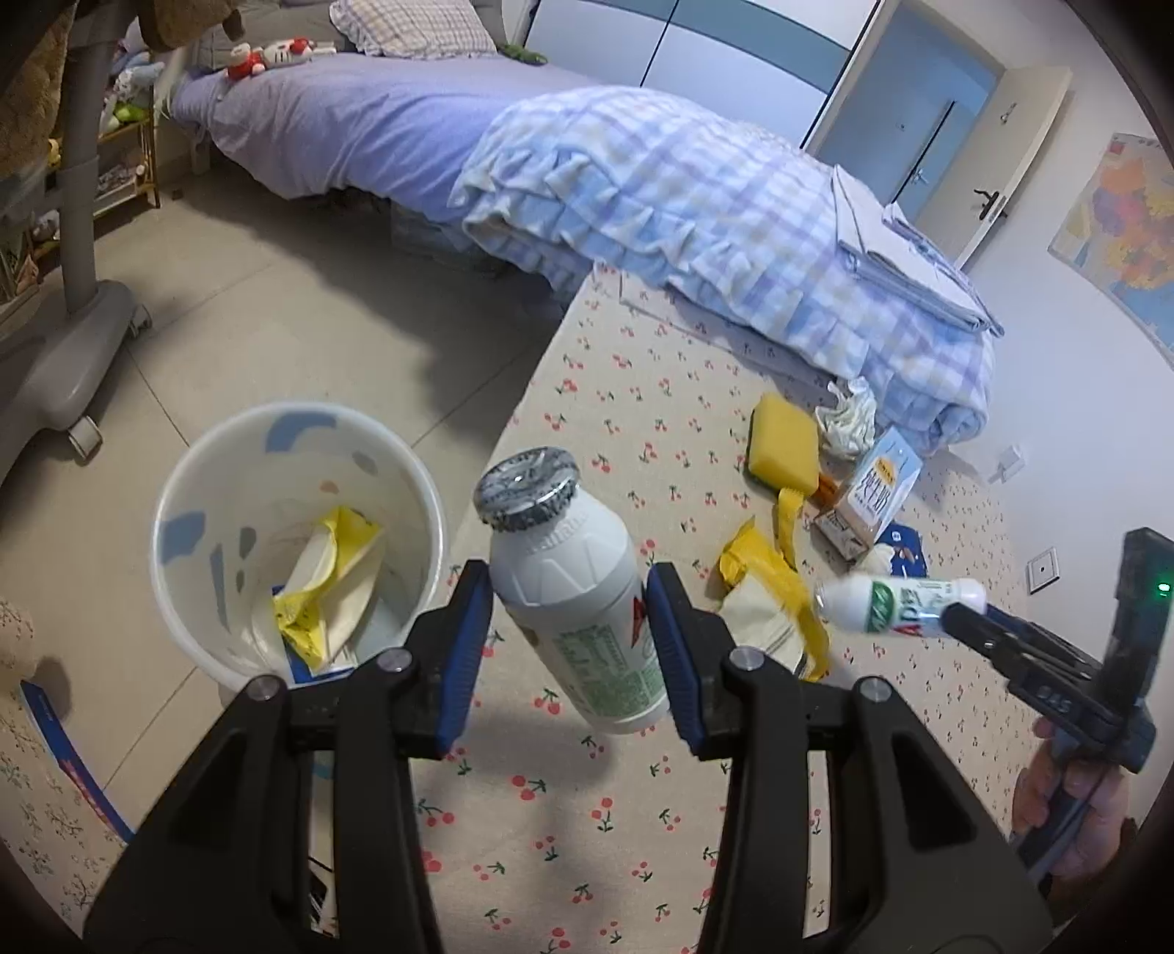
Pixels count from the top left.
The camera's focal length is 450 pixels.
1. Suppose the yellow wrapper and the white drink bottle seen at (x=566, y=544) were aligned directly in front of the lens, one behind the other. Which would be hidden, the white drink bottle seen at (x=566, y=544) or the yellow wrapper?
a. the yellow wrapper b. the white drink bottle
a
2. Suppose a coordinate system puts the white drink bottle seen at (x=566, y=544) at a higher x than the yellow wrapper. Toward which image side, left or right, does x increase?
a. left b. right
b
3. To look directly at the yellow wrapper, should a person facing the camera head-on turn right or left?
a. right b. left
a
4. If they were exactly equal in size, which would fill more of the frame: the yellow wrapper or the white drink bottle seen at (x=566, y=544)?
a. the yellow wrapper b. the white drink bottle
b
5. Which way should the camera turn, right or left, for the white bin seen at (x=221, y=456) to leave the frame before whatever is at the centre of the current view does?
a. left b. right
b
